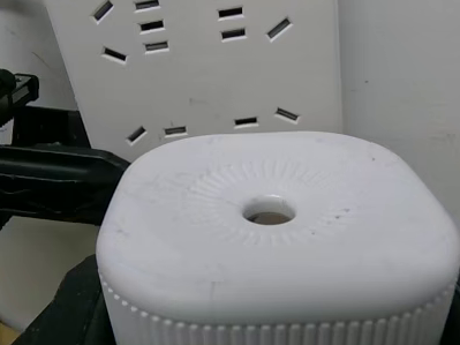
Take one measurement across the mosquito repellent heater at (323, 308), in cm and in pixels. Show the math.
Physical span ≈ 5.2 cm
Edge pixels: (107, 308), (451, 308)
Span in the image = 451 - 107 = 344 px
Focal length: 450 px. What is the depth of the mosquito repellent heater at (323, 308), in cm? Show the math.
Depth = focal length × physical span / span in the image = 450 × 5.2 / 344 = 6.8 cm
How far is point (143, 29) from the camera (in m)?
0.14
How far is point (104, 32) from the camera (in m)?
0.14
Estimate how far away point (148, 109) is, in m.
0.15
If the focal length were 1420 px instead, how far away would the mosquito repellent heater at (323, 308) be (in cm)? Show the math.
Depth = focal length × physical span / span in the image = 1420 × 5.2 / 344 = 21.5 cm
